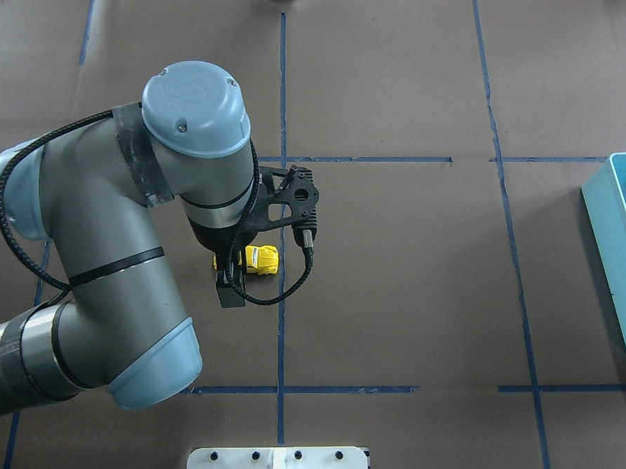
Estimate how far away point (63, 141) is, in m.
0.362
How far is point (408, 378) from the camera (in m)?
0.764
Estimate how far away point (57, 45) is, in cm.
98.2
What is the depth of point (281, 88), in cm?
95.1
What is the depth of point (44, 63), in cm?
97.4
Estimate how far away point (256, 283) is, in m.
0.817
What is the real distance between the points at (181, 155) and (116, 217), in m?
0.066
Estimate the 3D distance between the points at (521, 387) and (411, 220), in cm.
31.4
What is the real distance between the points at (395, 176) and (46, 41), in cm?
74.4
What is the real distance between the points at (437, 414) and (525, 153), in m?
0.496
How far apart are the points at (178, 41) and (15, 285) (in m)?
0.550
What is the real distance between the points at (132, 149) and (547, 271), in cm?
73.2
